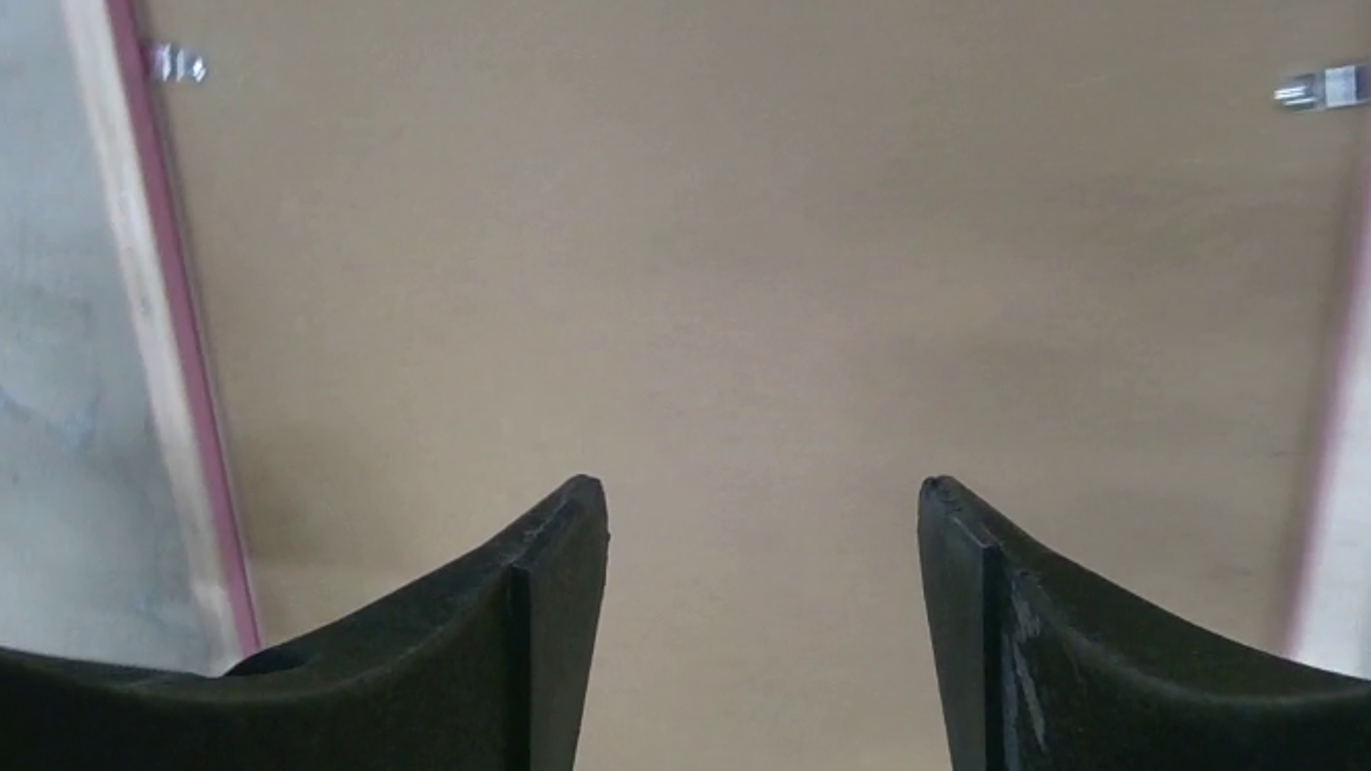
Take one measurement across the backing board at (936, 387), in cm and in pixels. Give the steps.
Real size ≈ 31.5 cm
Endpoints: (219, 387), (1324, 387)
Size in pixels = 1324 - 219 = 1105 px
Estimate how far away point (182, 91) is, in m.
0.258
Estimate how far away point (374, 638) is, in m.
0.081
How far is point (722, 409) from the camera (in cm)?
24.4
